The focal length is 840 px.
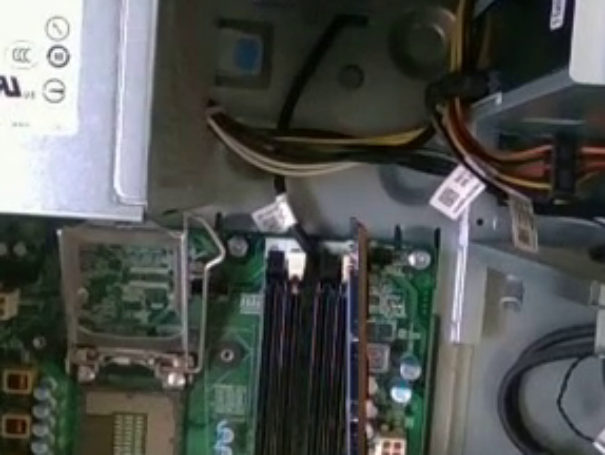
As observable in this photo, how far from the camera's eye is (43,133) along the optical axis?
18.4 centimetres

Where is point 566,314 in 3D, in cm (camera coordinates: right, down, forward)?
(10.9, 3.6, 34.4)

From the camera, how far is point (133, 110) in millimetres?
185

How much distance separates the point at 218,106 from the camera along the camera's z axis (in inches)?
12.24

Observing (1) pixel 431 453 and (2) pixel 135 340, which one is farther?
(1) pixel 431 453

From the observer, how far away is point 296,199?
335 mm

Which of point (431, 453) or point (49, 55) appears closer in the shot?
point (49, 55)

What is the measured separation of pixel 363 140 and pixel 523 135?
2.39 inches

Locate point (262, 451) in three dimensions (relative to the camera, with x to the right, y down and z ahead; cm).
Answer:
(-1.6, 8.9, 32.7)

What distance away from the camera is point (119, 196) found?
185 millimetres

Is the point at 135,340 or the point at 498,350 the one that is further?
the point at 498,350

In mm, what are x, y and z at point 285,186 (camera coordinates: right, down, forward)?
(-7, -16, 329)

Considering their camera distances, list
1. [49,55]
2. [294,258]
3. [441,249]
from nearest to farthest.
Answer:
[49,55]
[294,258]
[441,249]

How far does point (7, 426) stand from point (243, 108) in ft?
0.513

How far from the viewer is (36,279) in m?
0.326

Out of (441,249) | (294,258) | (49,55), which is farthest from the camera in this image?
(441,249)

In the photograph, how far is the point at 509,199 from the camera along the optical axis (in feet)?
0.983

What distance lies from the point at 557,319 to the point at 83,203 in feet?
0.741

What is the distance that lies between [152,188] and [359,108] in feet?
0.517

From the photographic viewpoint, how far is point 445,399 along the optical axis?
0.344 metres

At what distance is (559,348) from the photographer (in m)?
0.337

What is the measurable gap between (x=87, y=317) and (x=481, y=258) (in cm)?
15.7

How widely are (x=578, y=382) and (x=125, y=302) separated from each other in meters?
0.191
